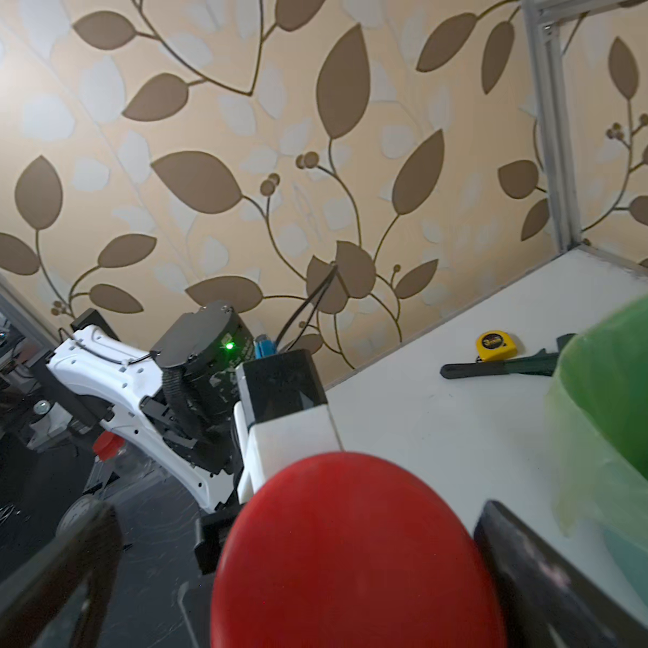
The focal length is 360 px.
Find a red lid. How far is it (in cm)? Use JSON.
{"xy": [350, 563], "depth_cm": 7.7}
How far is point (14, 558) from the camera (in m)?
2.34
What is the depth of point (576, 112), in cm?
64.0
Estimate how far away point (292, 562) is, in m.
0.08
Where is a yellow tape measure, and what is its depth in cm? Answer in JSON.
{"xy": [497, 347], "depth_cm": 64.4}
